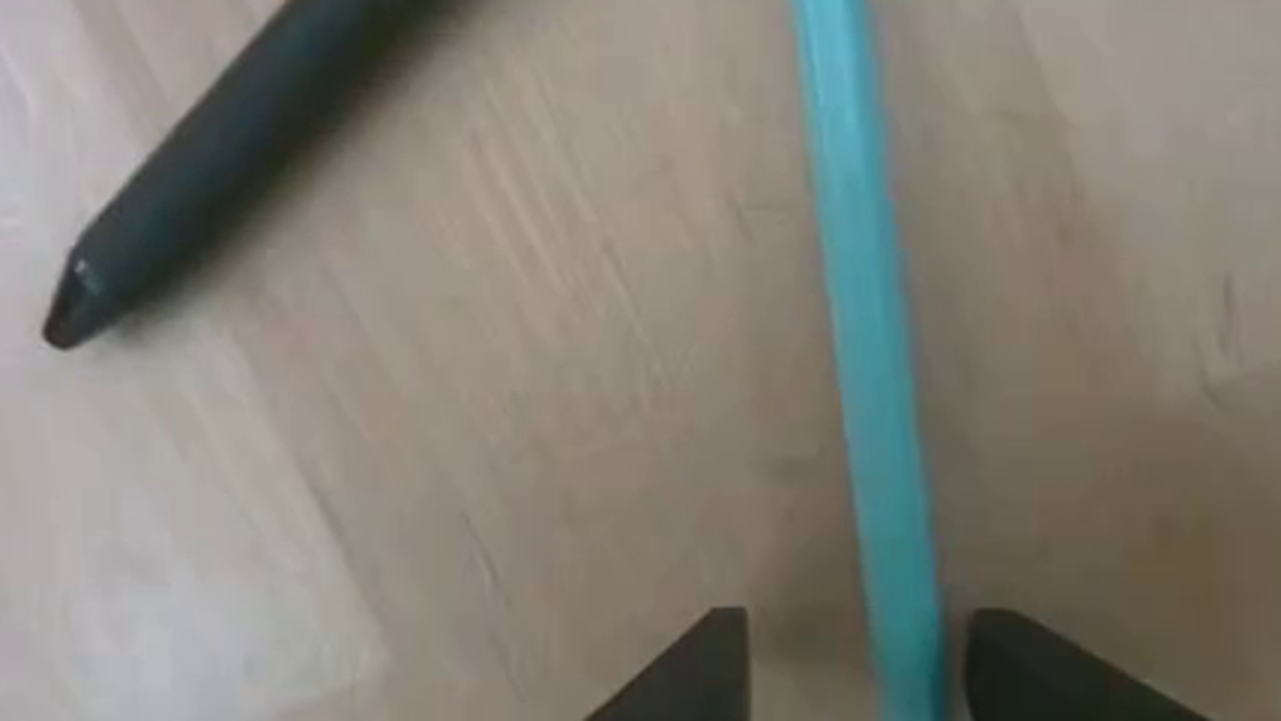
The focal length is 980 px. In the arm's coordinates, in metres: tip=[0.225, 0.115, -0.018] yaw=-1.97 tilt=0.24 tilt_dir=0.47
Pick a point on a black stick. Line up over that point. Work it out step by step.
Black stick: pixel (240, 157)
Going straight down, the gripper lands at: (880, 658)
Gap right in the image ≈ -0.063 m
Gap up in the image ≈ 0.054 m
Image right, in the arm's axes = (cos(yaw), sin(yaw)) = (cos(-1.97), sin(-1.97)) = (-0.389, -0.921)
Image up, in the arm's axes = (-sin(yaw), cos(yaw)) = (0.921, -0.389)
Move = gap right * image right + gap up * image up = -0.063 * (-0.389, -0.921) + 0.054 * (0.921, -0.389) = (0.074, 0.037) m
Target = tip + move = (0.225, 0.115) + (0.074, 0.037) = (0.299, 0.152) m
Length of the move = sqrt(0.074^2 + 0.037^2) = 0.083 m
Lined up before the move (within 0.02 m)? 0.083 >= 0.02, so no
